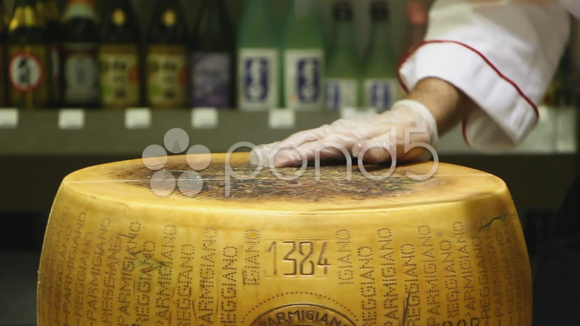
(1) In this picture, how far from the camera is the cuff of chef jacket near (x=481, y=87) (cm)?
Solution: 93.7 cm
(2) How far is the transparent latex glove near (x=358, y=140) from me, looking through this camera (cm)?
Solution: 86.0 cm
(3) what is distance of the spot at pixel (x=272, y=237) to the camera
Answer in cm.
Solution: 64.7 cm
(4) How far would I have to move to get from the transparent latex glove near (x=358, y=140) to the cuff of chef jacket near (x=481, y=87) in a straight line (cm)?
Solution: 16.0 cm
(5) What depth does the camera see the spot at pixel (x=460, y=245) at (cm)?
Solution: 67.1 cm
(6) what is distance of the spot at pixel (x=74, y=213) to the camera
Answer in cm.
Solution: 69.6 cm
